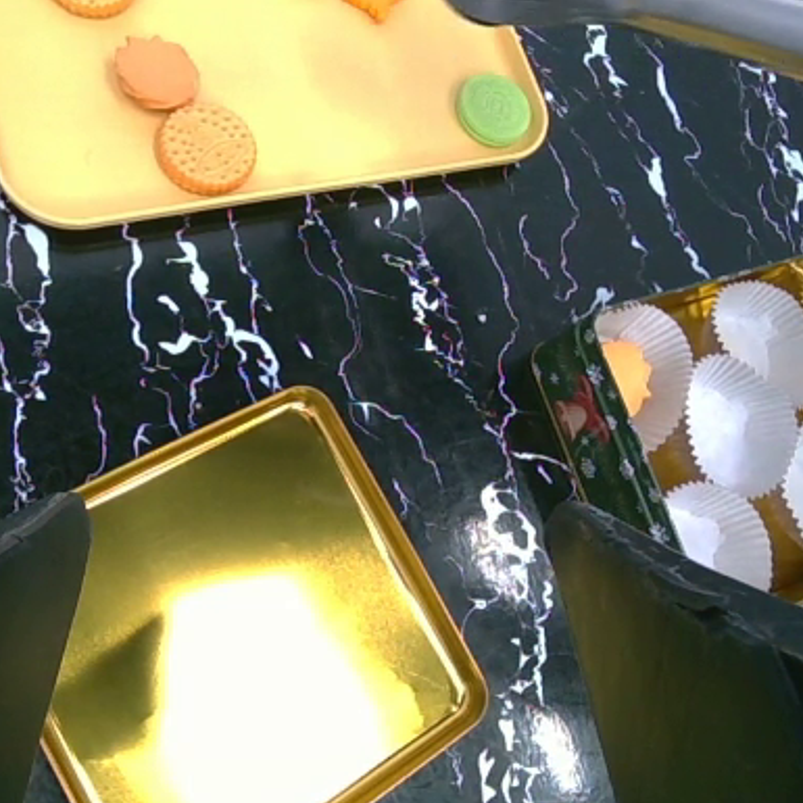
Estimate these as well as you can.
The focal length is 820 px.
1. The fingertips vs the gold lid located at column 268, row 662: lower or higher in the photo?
Higher.
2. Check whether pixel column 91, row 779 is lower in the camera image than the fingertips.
Yes.
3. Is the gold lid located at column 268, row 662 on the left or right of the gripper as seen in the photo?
Left.
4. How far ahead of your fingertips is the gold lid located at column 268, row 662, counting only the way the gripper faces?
About 0.066 m.
